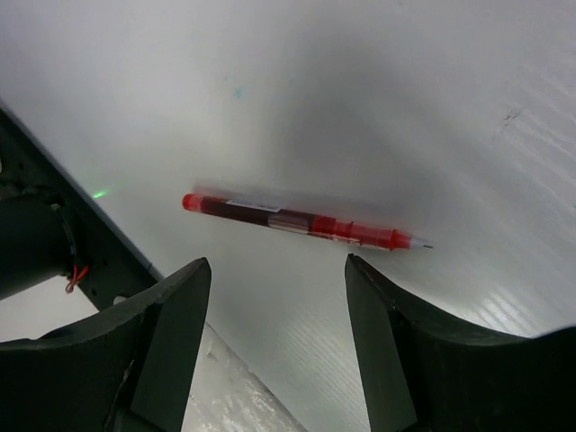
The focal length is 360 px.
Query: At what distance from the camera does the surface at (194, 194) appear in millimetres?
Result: 186 millimetres.
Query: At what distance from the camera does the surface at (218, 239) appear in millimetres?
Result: 198 millimetres.
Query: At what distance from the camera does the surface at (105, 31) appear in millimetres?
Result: 186 millimetres.
